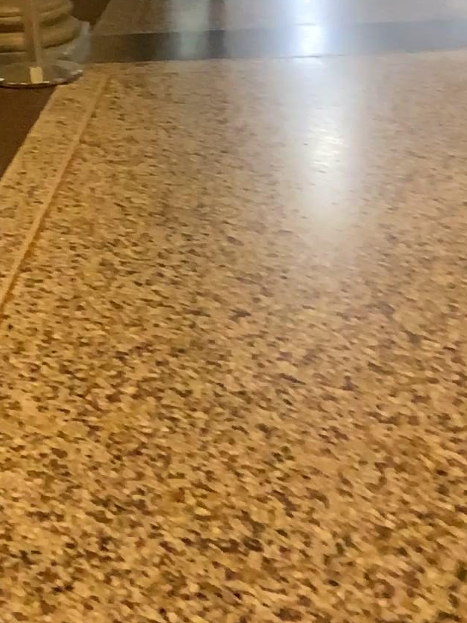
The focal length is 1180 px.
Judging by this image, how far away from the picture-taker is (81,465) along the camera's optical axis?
81.8 inches

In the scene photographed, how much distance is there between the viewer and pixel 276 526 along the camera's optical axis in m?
1.93

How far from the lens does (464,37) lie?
4.57 m

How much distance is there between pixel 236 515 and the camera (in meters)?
1.95

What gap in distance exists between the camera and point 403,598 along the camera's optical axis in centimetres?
177

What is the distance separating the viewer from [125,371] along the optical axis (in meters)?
2.37

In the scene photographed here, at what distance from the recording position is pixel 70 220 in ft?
10.1

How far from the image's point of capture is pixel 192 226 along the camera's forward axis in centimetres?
303

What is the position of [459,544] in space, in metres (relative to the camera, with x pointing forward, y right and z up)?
(1.88, 0.34, -0.34)

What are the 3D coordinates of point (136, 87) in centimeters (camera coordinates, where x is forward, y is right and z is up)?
(417, -34, 80)

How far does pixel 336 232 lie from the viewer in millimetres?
2974

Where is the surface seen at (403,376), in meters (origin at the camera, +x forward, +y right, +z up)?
(2.34, 0.32, -0.12)
